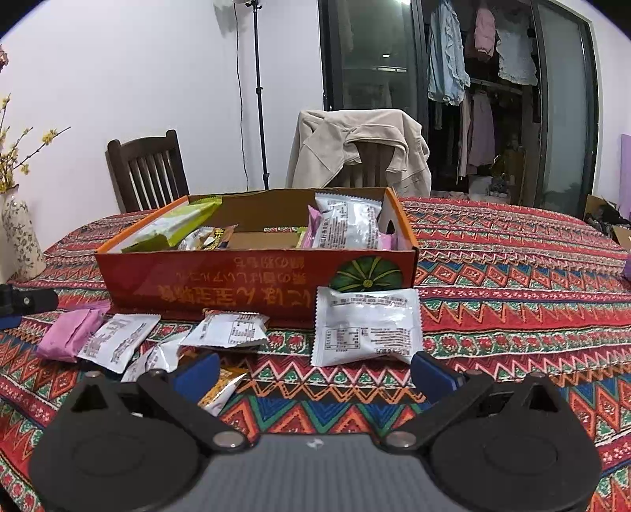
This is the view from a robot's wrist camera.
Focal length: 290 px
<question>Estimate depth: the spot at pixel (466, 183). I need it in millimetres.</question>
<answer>3028mm, roughly.</answer>
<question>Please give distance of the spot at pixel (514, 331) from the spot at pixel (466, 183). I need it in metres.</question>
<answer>Just about 3.469m.</answer>
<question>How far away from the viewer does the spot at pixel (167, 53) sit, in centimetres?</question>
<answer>I'd say 83.4cm.</answer>
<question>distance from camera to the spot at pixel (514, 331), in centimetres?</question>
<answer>Close to 22.2cm.</answer>
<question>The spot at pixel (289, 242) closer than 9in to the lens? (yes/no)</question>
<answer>No</answer>
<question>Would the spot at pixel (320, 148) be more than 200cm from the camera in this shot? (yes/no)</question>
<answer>No</answer>
